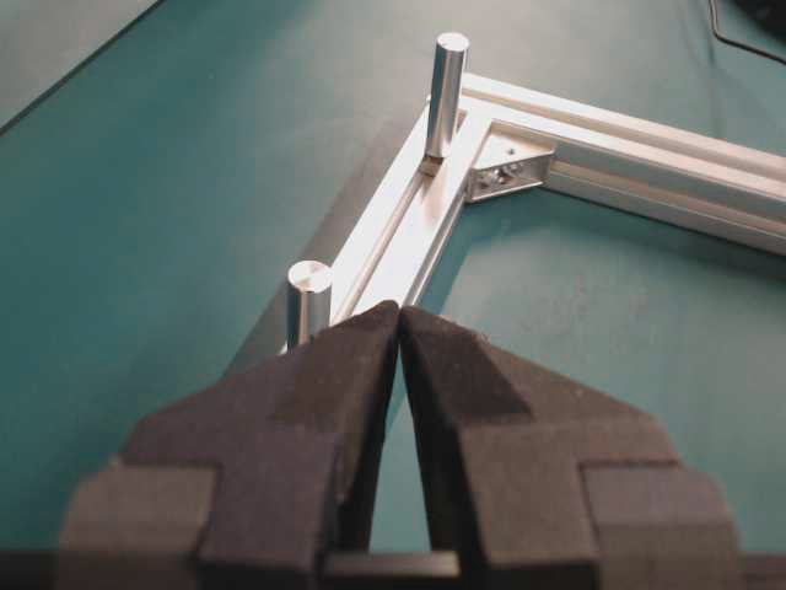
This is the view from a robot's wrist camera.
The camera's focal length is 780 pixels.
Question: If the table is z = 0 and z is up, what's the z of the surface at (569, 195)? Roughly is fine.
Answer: approx. 0 inches

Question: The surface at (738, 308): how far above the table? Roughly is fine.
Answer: approx. 0 inches

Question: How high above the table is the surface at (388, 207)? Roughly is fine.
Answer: approx. 1 inch

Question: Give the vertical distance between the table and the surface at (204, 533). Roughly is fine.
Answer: approx. 7 inches

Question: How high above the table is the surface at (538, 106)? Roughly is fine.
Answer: approx. 1 inch

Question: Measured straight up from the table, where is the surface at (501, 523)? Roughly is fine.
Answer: approx. 7 inches

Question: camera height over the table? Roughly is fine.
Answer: approx. 9 inches

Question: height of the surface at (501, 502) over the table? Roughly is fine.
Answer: approx. 7 inches

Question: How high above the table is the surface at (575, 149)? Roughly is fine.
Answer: approx. 1 inch

